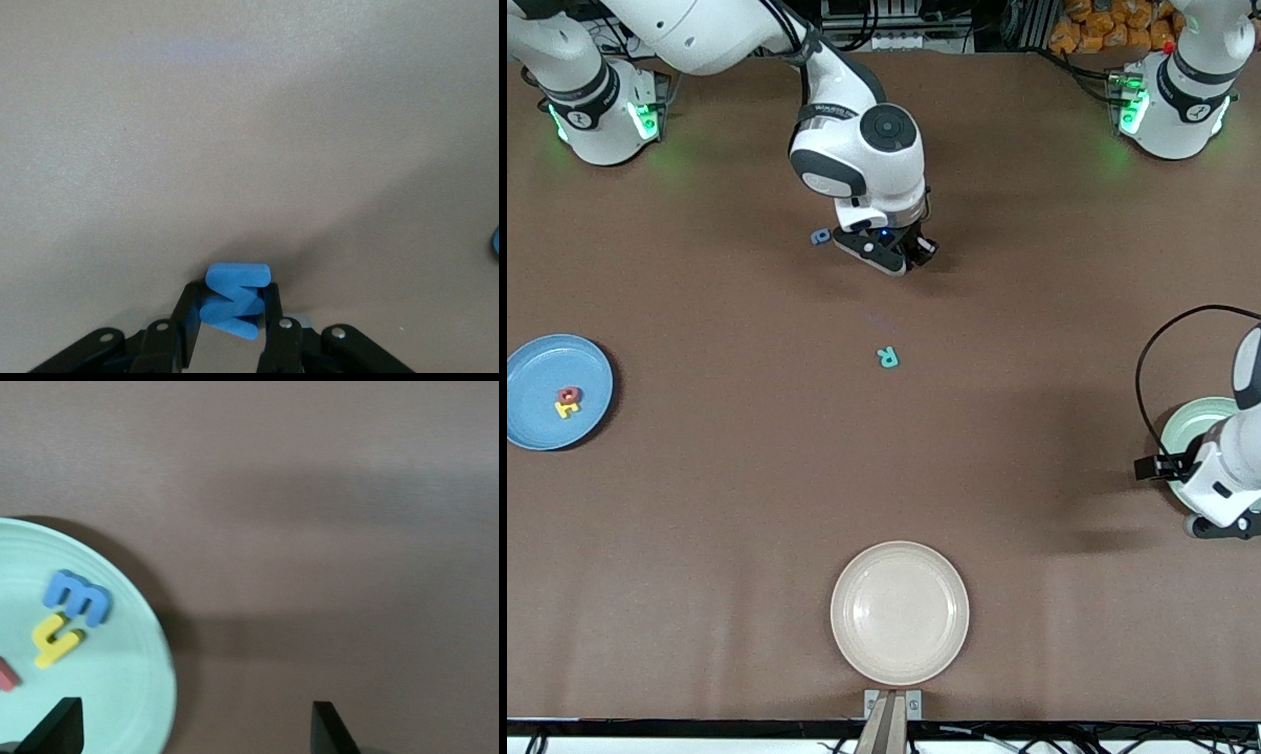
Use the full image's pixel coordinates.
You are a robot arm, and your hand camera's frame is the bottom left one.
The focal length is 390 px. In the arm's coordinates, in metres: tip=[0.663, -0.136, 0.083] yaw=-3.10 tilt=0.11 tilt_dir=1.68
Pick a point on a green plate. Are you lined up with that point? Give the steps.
Green plate: pixel (140, 729)
Where the gripper would land: (205, 642)
Offset right in the image ≈ -0.043 m
Offset up in the image ≈ -0.053 m
Image right, in the arm's axes = (cos(yaw), sin(yaw)) = (cos(-3.10), sin(-3.10)) = (-0.999, -0.042)
Image up, in the arm's axes = (-sin(yaw), cos(yaw)) = (0.042, -0.999)
Move = offset right × image right + offset up × image up = -0.043 × (-0.999, -0.042) + (-0.053) × (0.042, -0.999) = (0.041, 0.055) m
Target = tip + move = (0.663, -0.136) + (0.041, 0.055) = (0.704, -0.081) m
Distance to move = √(0.041² + 0.055²) = 0.069 m
Lined up (within 0.02 m)? 0.069 ≥ 0.02, so no
